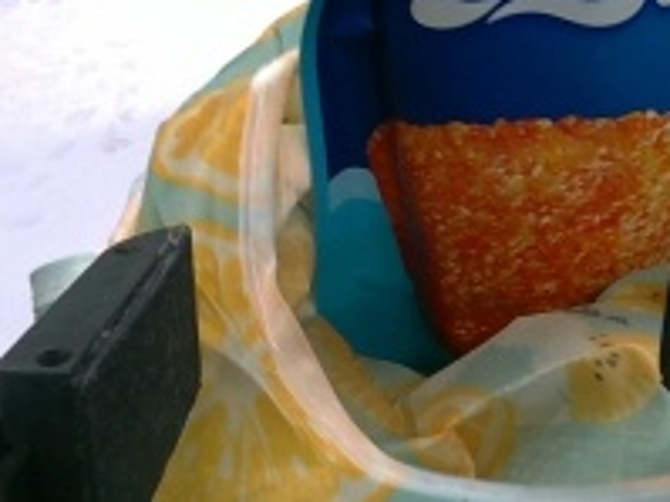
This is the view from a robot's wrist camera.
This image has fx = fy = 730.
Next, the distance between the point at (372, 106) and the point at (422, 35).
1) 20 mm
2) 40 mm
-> 1) 20 mm
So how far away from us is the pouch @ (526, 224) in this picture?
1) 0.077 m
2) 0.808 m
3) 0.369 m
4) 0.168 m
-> 4) 0.168 m
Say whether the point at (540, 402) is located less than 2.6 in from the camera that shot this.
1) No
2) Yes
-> 1) No
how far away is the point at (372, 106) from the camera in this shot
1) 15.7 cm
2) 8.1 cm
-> 1) 15.7 cm
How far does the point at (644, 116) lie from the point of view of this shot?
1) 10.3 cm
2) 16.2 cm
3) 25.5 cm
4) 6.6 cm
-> 2) 16.2 cm
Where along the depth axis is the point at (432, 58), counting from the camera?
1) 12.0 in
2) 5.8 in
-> 2) 5.8 in
